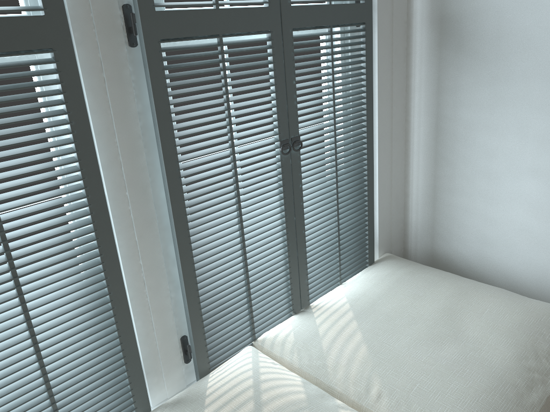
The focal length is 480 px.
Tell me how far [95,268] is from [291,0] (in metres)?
0.88

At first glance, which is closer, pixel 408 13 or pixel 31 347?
pixel 31 347

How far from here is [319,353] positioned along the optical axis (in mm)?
1386

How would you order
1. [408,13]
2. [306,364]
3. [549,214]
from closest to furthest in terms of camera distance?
[306,364], [549,214], [408,13]

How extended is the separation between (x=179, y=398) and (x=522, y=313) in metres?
1.04

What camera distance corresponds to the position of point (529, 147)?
5.20 ft

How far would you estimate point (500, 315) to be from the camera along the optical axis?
4.74 feet

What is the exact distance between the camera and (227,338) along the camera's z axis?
1.41 m

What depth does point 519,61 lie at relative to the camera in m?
1.53

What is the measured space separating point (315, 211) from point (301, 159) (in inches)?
8.1

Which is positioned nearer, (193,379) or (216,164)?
(216,164)

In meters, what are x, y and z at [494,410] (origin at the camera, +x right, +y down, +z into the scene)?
(0.52, 0.48, 1.13)

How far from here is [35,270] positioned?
981mm

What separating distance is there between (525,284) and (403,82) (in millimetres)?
874

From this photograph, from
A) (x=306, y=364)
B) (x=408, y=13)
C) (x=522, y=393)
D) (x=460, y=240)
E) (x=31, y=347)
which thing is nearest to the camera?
(x=31, y=347)

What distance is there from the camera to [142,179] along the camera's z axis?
1.17 metres

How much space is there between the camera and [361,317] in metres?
1.51

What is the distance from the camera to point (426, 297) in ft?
5.16

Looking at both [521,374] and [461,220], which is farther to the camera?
[461,220]

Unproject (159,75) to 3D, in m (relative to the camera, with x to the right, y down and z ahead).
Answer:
(-0.26, -0.30, 1.09)

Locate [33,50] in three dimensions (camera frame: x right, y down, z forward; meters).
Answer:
(-0.46, -0.30, 0.91)

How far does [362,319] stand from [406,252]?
0.67 meters

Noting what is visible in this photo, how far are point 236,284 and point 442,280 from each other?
755 millimetres
